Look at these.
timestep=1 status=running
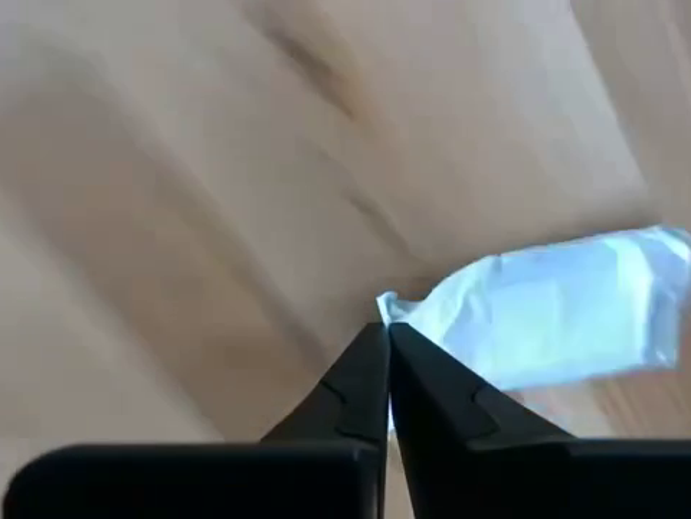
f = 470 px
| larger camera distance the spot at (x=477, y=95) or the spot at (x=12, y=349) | the spot at (x=12, y=349) |
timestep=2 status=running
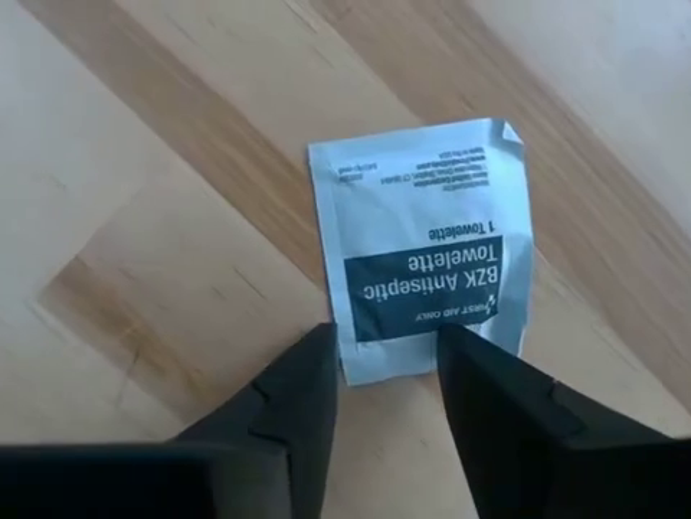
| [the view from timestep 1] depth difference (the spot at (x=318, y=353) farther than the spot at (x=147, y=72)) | 23 mm |
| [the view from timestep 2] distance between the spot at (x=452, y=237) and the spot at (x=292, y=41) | 47 mm |
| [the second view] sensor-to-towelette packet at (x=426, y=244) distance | 92 mm |
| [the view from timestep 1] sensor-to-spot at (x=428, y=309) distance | 118 mm |
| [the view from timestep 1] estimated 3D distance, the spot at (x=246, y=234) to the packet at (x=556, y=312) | 80 mm |
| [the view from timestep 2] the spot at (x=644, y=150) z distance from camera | 96 mm |
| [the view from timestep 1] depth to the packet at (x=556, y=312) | 117 mm |
